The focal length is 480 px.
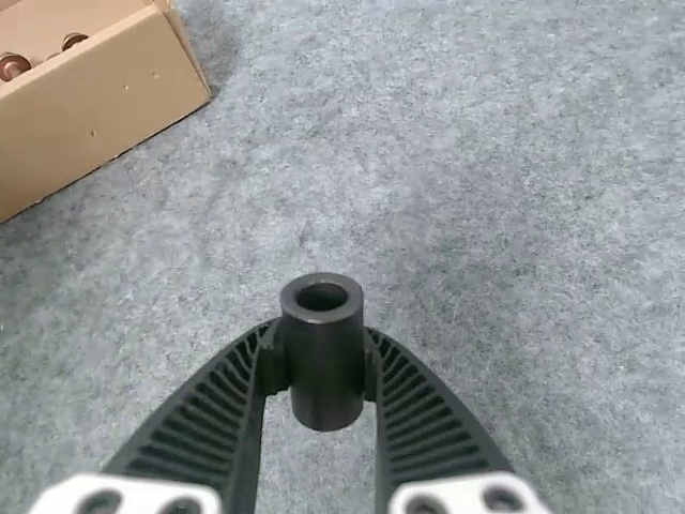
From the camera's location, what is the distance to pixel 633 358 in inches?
8.42

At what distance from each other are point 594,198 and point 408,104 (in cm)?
11.4

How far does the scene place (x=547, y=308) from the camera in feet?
0.744

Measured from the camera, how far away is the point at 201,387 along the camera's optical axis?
0.336ft

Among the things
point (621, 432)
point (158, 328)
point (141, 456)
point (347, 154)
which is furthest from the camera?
point (347, 154)

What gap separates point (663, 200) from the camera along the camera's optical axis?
241 mm

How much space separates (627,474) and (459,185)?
151 millimetres

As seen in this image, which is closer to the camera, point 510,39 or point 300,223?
point 300,223

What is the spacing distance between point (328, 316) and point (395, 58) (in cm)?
22.9

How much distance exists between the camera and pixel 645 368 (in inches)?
8.32

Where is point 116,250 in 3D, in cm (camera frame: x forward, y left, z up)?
(26.6, 13.0, 0.4)

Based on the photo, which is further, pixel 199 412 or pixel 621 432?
pixel 621 432

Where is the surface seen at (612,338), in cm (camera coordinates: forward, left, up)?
(21.8, -11.7, -3.7)

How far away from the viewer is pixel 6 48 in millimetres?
341

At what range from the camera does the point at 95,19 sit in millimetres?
341

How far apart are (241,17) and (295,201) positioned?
151 millimetres

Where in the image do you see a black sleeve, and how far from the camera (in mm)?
(322,354), 119 mm

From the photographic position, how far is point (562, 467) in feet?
0.658
